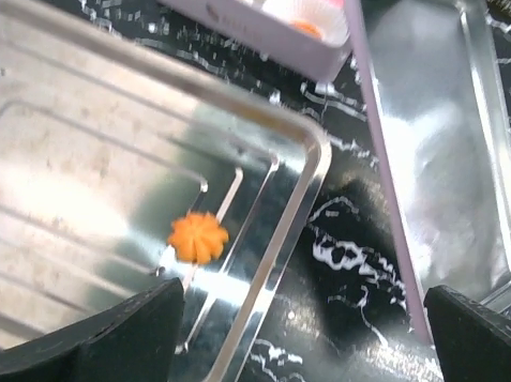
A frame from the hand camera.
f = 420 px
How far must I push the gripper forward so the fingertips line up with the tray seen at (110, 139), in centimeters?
Roughly 20.3 centimeters

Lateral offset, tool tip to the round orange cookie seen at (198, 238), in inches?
Left 3.4 inches

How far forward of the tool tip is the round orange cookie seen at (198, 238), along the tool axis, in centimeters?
Roughly 12.5 centimeters

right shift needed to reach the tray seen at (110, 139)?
Nope

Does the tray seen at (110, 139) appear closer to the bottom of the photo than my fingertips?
Nope

